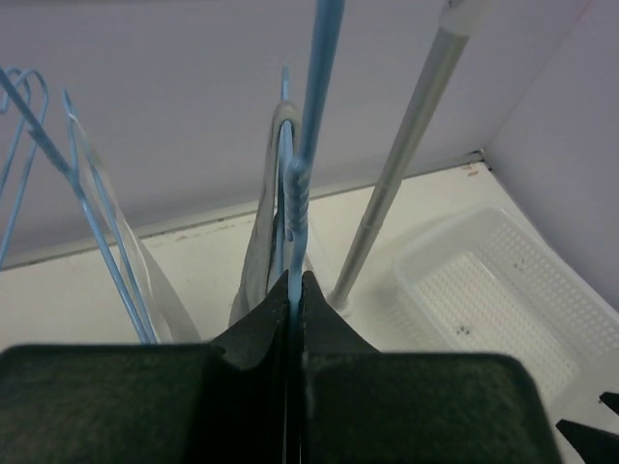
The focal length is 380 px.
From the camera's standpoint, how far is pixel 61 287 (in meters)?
0.571

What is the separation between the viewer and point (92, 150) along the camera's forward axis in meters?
0.499

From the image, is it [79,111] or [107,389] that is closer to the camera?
[107,389]

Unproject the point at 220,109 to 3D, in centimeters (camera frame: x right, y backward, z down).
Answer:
(-13.6, -53.4, -17.8)

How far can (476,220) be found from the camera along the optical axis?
25.91 inches

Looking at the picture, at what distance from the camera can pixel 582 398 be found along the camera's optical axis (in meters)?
0.563

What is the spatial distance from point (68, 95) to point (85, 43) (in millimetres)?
70

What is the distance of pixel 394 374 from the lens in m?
0.032

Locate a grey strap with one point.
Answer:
[259, 247]

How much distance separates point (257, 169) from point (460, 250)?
0.402 meters

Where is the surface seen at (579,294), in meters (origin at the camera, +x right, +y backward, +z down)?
(0.419, -0.591, 0.094)

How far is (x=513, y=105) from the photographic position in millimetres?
800

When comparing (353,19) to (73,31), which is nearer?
(73,31)

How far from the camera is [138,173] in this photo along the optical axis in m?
0.574

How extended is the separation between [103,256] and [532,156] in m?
0.856

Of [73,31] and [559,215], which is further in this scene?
[559,215]

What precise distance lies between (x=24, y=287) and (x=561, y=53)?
100.5cm

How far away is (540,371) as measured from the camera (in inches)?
23.88
